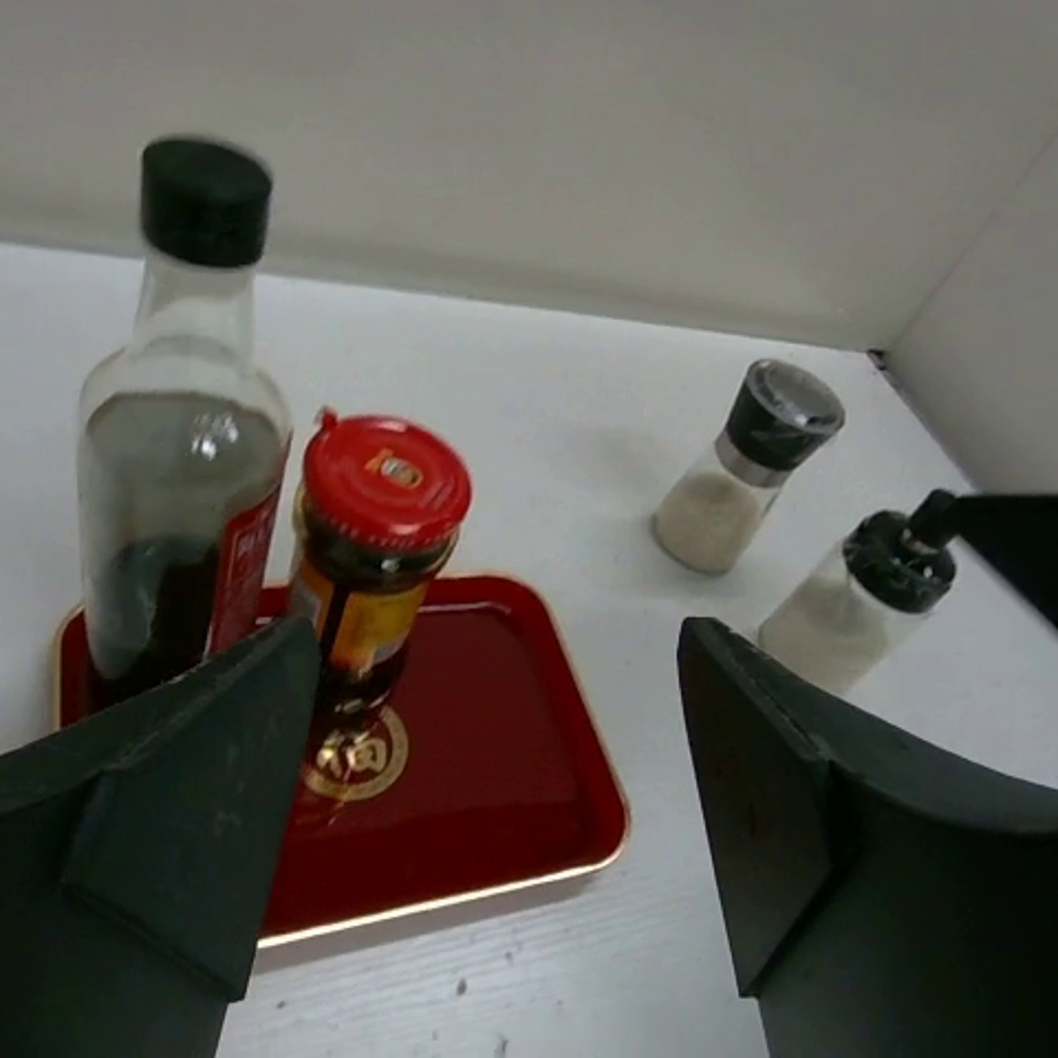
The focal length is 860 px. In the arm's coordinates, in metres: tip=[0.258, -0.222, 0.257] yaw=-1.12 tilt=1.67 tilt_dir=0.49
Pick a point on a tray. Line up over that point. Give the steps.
Tray: at (477, 792)
Spot straight below the gripper: (275, 1036)
Error right in the image ≈ 0.071 m
Error up in the image ≈ 0.110 m
Image right, in the arm's axes = (cos(yaw), sin(yaw)) = (cos(-1.12), sin(-1.12)) = (0.436, -0.900)
Image up, in the arm's axes = (-sin(yaw), cos(yaw)) = (0.900, 0.436)
Move = error right × image right + error up × image up = 0.071 × (0.436, -0.900) + 0.110 × (0.900, 0.436) = (0.130, -0.016) m
New position = tip + move = (0.258, -0.222) + (0.130, -0.016) = (0.388, -0.238) m
Length of the move = √(0.130² + (-0.016)²) = 0.131 m
Already lined up (within 0.02 m)? 0.131 ≥ 0.02, so no
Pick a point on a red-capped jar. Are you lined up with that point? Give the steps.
Red-capped jar: at (384, 494)
Spot straight below the gripper: (275, 1036)
Error right in the image ≈ -0.011 m, after correcting for the viewing angle (in raw pixels, the point is right of the landing spot)
Error up in the image ≈ 0.143 m
Image right, in the arm's axes = (cos(yaw), sin(yaw)) = (cos(-1.12), sin(-1.12)) = (0.436, -0.900)
Image up, in the arm's axes = (-sin(yaw), cos(yaw)) = (0.900, 0.436)
Move = error right × image right + error up × image up = -0.011 × (0.436, -0.900) + 0.143 × (0.900, 0.436) = (0.124, 0.072) m
New position = tip + move = (0.258, -0.222) + (0.124, 0.072) = (0.382, -0.150) m
Length of the move = √(0.124² + 0.072²) = 0.143 m
Lined up (within 0.02 m)? 0.143 ≥ 0.02, so no
